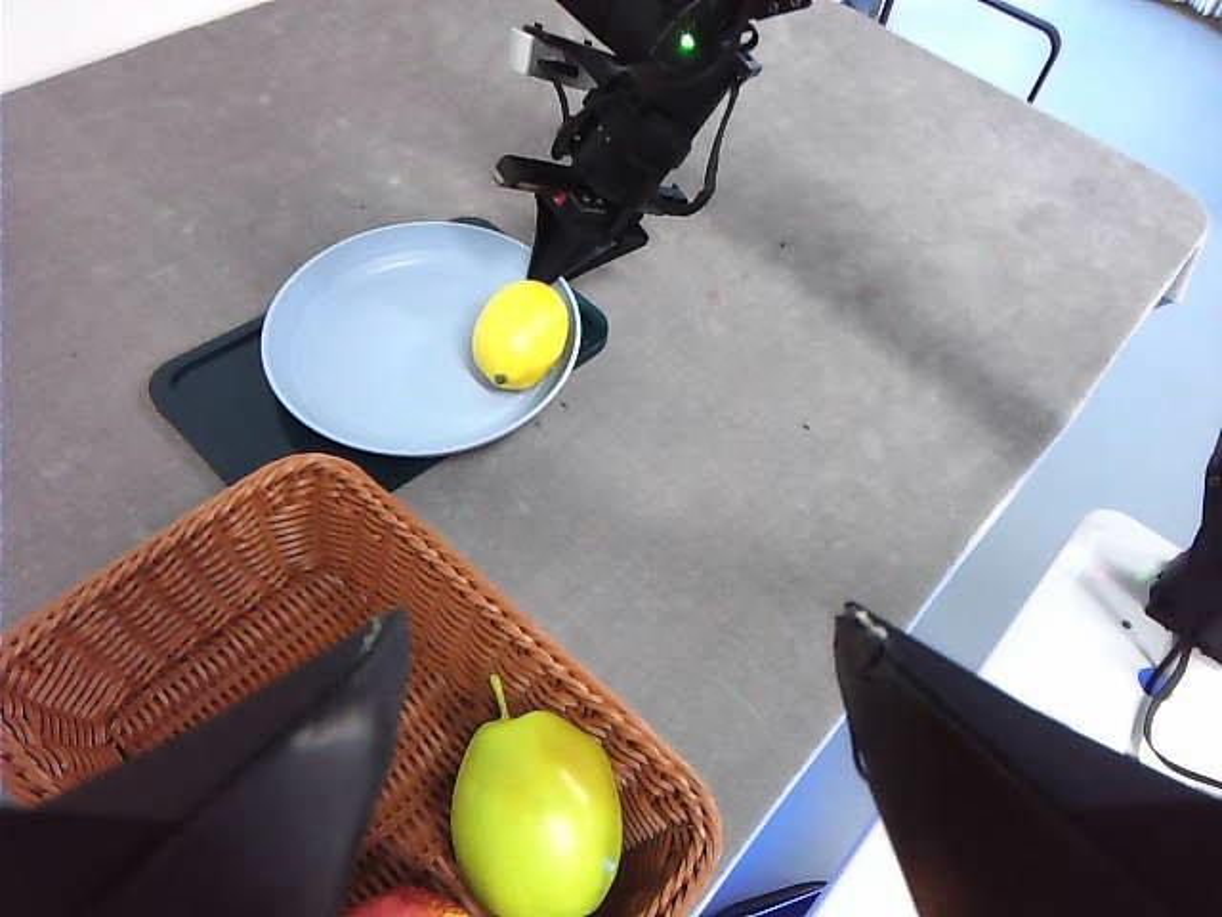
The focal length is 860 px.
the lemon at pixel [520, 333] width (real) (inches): 2.2
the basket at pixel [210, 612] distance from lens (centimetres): 44.5
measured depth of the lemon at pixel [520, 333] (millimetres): 545
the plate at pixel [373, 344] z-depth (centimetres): 58.8
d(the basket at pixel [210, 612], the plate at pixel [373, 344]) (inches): 8.5
